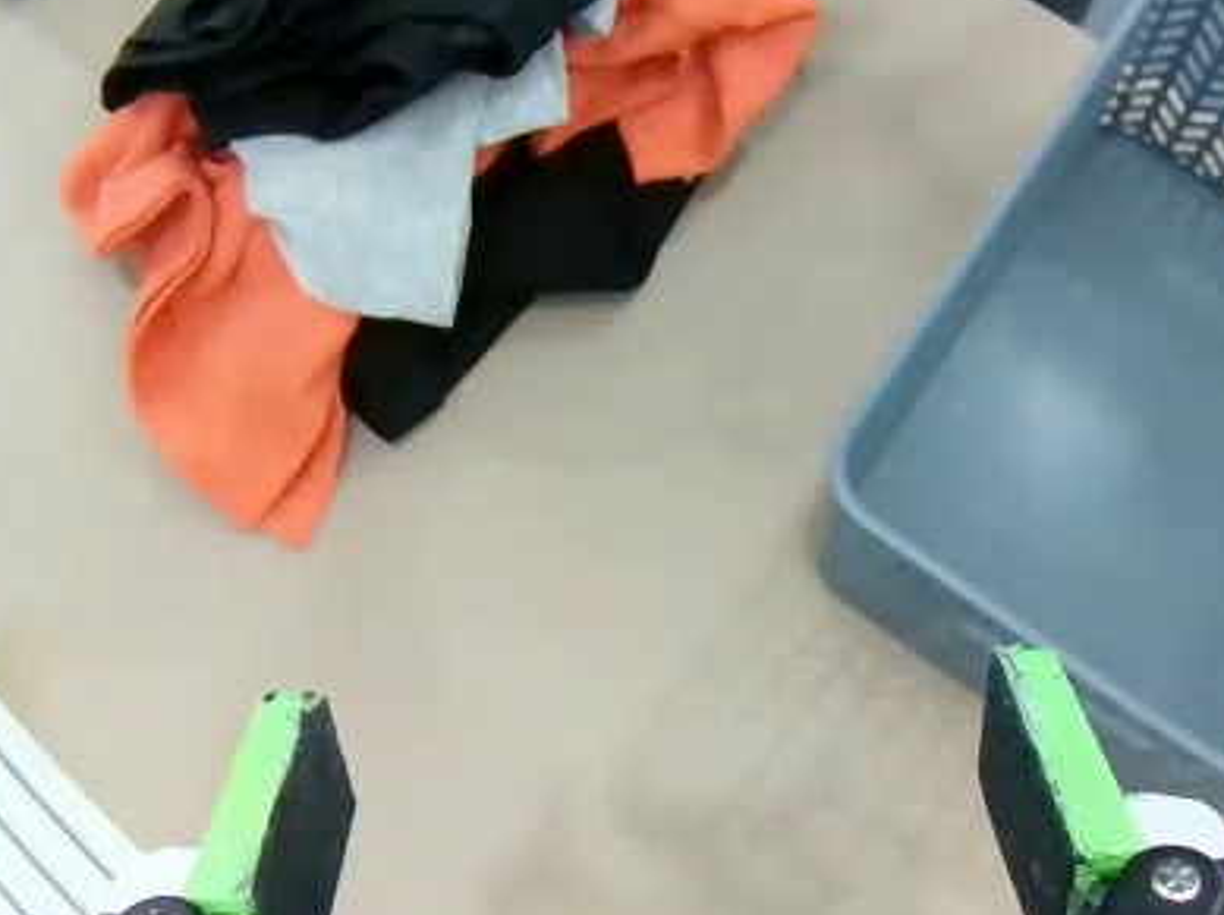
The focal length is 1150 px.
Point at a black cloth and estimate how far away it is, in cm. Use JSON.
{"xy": [564, 221], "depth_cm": 48.6}
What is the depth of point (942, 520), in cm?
47.1
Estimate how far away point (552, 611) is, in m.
0.455
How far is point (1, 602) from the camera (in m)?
0.443
